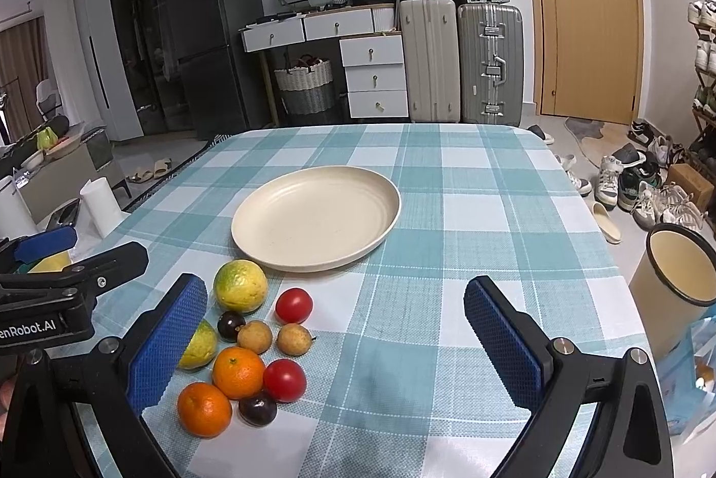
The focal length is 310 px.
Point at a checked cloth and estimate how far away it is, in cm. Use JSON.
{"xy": [406, 412], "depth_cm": 16.7}
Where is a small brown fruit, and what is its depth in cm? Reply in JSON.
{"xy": [254, 336], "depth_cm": 21.4}
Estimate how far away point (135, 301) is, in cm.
28.1
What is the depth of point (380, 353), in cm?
21.2
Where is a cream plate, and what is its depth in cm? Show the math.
Location: (316, 219)
Edge pixels: (231, 231), (400, 207)
Span in the image = √((400 - 231)² + (231 - 207)²) = 171 px
Real span ≈ 19.2 cm
Depth = focal length × real span / span in the image = 310 × 19.2 / 171 = 34.8 cm
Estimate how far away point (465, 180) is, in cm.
40.4
